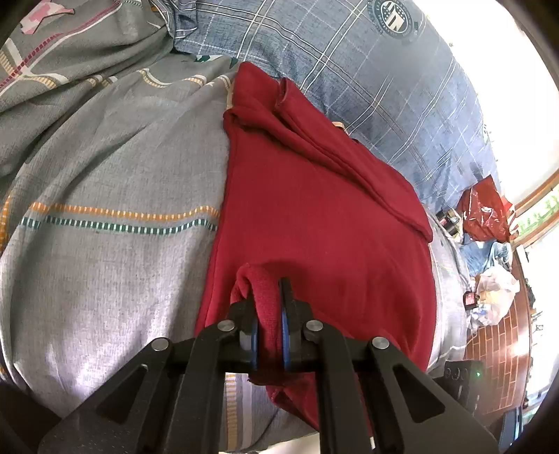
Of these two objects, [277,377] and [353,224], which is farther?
[353,224]

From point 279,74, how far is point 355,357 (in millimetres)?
426

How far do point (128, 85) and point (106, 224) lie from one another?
14.9cm

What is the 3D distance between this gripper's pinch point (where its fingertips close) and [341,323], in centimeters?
5.7

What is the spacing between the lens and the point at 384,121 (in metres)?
0.411

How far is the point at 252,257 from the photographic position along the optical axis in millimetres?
125

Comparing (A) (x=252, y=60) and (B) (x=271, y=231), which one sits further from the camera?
(A) (x=252, y=60)

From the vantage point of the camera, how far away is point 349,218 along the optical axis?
19.7 cm

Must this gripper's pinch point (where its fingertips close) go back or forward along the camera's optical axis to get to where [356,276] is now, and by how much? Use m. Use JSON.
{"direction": "forward", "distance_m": 0.029}

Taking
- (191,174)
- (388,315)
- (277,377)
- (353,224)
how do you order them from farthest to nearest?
(353,224)
(388,315)
(191,174)
(277,377)

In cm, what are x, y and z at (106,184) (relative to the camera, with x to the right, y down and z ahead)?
(-10.3, -2.8, 10.4)

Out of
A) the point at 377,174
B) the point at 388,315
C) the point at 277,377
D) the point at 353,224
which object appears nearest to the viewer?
the point at 277,377

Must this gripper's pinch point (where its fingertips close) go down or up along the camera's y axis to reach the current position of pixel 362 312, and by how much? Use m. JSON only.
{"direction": "down", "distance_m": 0.029}

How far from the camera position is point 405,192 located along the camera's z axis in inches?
12.80

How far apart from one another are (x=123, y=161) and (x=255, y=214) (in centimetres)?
9.9

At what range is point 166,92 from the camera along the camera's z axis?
159mm

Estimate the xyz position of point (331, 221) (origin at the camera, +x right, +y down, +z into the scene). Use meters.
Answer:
(0.050, -0.006, 0.178)

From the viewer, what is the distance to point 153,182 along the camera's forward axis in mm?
123

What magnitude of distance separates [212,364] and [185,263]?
7.0 cm

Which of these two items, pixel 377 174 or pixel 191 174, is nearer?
pixel 191 174

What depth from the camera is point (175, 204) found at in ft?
0.413

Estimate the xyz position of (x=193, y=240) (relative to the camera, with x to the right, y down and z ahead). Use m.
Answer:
(-0.046, 0.007, 0.122)

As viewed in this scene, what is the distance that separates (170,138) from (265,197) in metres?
0.086

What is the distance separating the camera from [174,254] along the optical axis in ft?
0.374

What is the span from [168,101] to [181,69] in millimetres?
113

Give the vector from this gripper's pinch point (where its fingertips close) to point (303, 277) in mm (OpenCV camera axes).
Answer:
(20, -4, 3)

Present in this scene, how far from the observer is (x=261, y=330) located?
8.1 cm
